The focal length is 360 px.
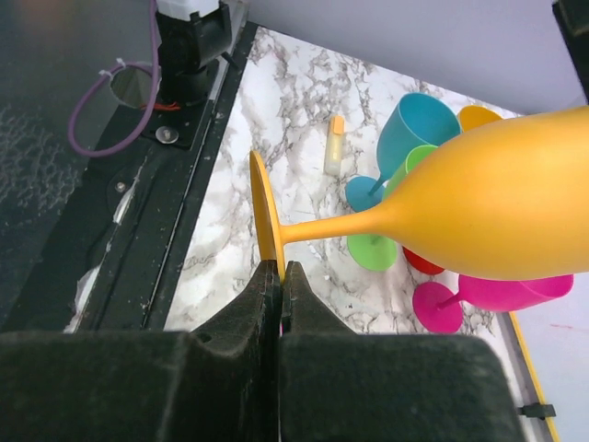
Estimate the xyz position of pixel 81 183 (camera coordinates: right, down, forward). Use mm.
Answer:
(-263, -49, 435)

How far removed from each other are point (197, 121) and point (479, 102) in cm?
59.6

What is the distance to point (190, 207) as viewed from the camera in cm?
46.3

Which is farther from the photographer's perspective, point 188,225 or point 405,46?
point 405,46

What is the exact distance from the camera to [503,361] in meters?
0.474

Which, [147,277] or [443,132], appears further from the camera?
[443,132]

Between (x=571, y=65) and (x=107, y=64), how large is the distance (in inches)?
34.76

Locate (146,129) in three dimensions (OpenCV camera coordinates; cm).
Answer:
(-20.8, -13.0, 49.5)

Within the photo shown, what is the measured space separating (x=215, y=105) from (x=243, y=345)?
0.550 m

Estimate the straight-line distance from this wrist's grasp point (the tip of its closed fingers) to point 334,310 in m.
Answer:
0.313

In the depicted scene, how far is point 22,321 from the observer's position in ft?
1.146

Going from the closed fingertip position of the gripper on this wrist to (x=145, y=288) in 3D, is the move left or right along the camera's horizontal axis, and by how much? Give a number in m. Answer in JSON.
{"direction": "left", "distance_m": 0.163}

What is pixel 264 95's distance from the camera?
600 millimetres

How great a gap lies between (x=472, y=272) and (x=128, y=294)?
35.4 centimetres

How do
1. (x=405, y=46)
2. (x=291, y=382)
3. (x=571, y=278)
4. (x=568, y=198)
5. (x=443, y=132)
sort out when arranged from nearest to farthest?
(x=291, y=382) → (x=568, y=198) → (x=571, y=278) → (x=443, y=132) → (x=405, y=46)

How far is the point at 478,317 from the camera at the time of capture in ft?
1.630

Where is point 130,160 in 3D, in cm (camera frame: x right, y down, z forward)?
(-21.8, -8.2, 46.8)

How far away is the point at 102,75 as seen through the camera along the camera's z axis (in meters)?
0.519

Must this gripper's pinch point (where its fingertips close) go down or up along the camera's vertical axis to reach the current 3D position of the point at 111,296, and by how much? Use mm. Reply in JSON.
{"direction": "down", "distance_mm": 59}

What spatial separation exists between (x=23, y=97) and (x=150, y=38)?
0.218 metres

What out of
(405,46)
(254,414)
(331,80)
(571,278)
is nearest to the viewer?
(254,414)

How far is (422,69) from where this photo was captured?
0.775 meters

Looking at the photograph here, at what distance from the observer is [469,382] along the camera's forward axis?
0.030m

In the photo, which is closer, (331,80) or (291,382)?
(291,382)

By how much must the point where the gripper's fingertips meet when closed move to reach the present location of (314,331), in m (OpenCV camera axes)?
(0.009, 0.004, -0.071)

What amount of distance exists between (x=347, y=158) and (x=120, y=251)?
0.356 meters

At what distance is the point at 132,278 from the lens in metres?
0.400
